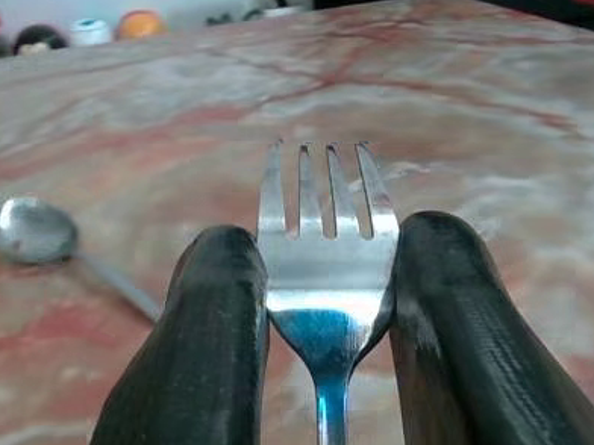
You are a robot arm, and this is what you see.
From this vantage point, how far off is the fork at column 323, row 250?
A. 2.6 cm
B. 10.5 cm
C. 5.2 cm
B. 10.5 cm
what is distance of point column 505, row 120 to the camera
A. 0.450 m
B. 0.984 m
A. 0.450 m
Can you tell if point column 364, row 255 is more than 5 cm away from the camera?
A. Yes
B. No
A. Yes
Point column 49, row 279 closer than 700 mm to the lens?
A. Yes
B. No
A. Yes
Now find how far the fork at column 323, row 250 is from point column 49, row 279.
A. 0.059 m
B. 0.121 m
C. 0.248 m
C. 0.248 m
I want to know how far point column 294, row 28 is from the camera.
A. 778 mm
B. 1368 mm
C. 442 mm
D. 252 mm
A. 778 mm
